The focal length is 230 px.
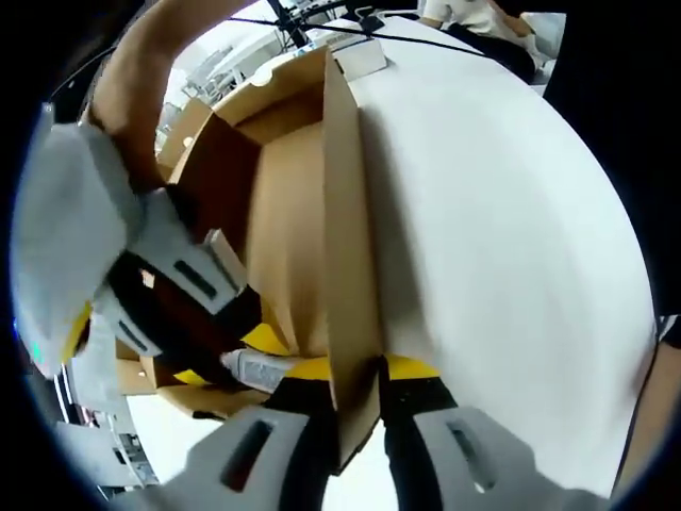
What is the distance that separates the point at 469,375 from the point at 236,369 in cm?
16.6

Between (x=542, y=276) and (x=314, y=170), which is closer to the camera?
(x=542, y=276)

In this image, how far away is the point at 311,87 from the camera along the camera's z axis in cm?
18.1

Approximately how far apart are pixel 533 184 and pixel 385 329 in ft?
0.555

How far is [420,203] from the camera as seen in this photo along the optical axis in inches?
6.54

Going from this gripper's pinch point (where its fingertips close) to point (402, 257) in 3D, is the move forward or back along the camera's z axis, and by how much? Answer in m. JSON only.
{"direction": "forward", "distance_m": 0.036}

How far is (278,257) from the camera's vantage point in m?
0.196

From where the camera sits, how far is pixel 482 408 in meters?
0.110

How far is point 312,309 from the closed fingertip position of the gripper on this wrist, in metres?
0.057

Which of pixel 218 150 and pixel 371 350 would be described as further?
pixel 218 150

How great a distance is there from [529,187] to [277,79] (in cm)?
25.7

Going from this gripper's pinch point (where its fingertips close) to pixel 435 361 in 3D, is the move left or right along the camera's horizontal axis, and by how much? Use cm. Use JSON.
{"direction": "right", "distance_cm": 5.6}

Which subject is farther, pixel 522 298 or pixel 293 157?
pixel 293 157

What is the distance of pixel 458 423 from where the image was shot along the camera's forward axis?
5.2 cm

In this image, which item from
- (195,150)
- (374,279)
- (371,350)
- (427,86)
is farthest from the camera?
(427,86)

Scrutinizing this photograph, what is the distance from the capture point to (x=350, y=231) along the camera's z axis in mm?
119

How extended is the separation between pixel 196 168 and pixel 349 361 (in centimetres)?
23.6

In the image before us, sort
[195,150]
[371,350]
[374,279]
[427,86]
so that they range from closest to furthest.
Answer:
[371,350] < [374,279] < [195,150] < [427,86]

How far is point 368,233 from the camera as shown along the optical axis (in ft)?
0.525

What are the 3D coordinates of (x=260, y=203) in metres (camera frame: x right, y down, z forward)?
(-0.104, -0.059, 0.224)

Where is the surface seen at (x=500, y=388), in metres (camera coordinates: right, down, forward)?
(0.098, 0.088, 0.111)

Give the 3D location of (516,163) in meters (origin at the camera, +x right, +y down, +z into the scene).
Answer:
(0.140, -0.083, 0.146)

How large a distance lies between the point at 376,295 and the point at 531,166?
0.176 metres

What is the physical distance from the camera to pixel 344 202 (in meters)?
0.115

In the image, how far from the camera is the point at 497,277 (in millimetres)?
133

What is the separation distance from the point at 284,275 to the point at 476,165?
0.190 m

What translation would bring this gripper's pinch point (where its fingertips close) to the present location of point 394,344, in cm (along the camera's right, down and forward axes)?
(2.9, 0.9, 2.1)
